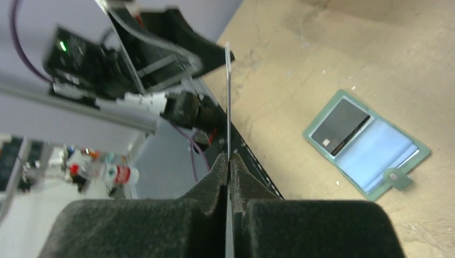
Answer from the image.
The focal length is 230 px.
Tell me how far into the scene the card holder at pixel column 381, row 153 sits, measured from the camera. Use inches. 13.2 in
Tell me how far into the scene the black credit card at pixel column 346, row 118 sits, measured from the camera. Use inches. 15.0 in
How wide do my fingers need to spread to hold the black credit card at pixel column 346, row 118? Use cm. 5.2 cm
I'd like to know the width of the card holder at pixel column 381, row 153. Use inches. 4.0 in
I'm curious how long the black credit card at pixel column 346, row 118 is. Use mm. 84 mm
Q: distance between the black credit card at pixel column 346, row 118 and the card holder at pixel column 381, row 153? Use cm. 7.6 cm
